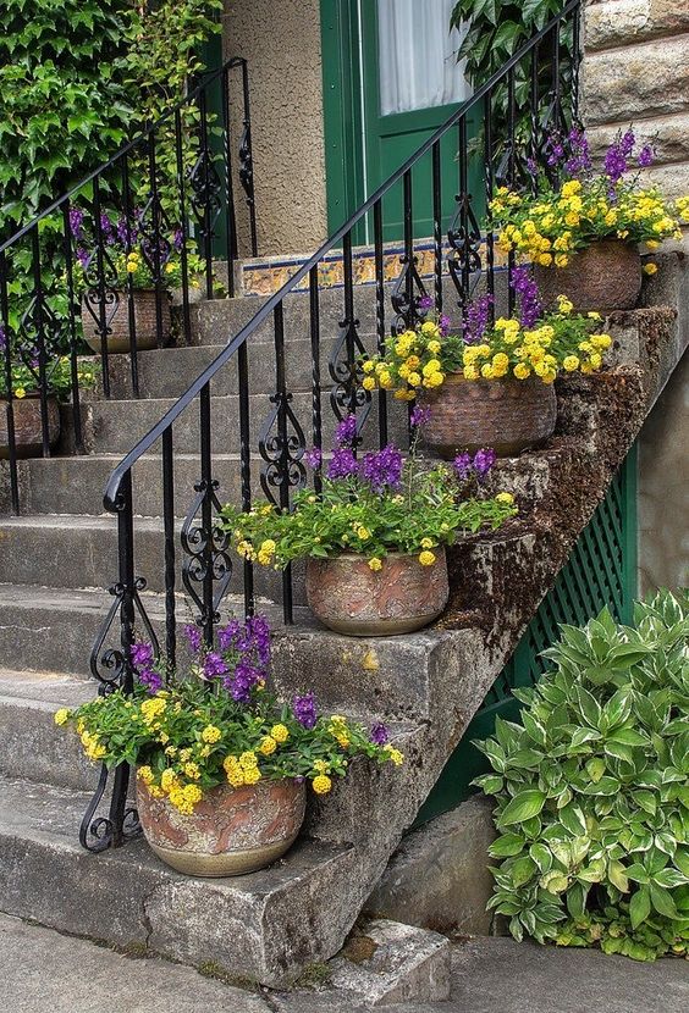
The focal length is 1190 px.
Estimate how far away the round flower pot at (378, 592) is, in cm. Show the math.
Endpoints: (307, 599), (449, 590)
Real size ≈ 36.7 cm
Apparent size = √((449 − 307)² + (599 − 590)²) = 142 px
Distance = focal length × real size ÷ apparent size = 1190 × 36.7 ÷ 142 = 307.6 cm
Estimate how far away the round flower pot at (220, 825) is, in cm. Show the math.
Endpoints: (137, 813), (304, 820)
Real size ≈ 37.9 cm
Apparent size = √((304 − 137)² + (820 − 813)²) = 167 px
Distance = focal length × real size ÷ apparent size = 1190 × 37.9 ÷ 167 = 270.1 cm
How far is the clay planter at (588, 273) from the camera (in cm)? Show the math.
Endpoints: (535, 277), (642, 277)
Real size ≈ 37.2 cm
Apparent size = 642 − 535 = 107 px
Distance = focal length × real size ÷ apparent size = 1190 × 37.2 ÷ 107 = 413.7 cm
